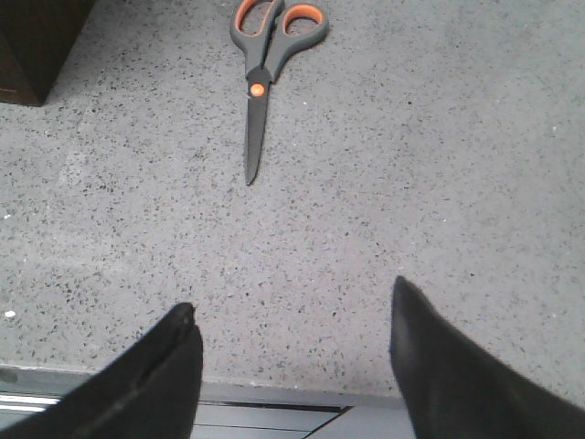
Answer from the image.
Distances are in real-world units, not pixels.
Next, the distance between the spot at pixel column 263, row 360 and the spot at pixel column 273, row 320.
Looks like 2.3 centimeters.
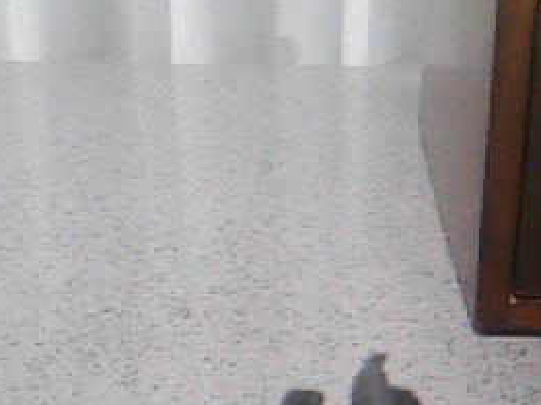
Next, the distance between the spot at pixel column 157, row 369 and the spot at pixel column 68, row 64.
Looks like 46.7 centimeters.
